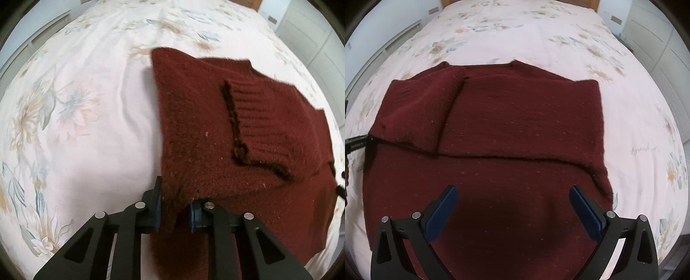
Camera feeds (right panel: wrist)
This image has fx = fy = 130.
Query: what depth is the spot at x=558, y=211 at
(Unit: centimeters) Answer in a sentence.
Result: The camera is separated from the spot at x=558, y=211 by 15cm.
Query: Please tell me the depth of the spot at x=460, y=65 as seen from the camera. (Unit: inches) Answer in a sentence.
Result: The spot at x=460, y=65 lies at roughly 10in from the camera.
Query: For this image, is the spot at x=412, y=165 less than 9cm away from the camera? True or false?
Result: false
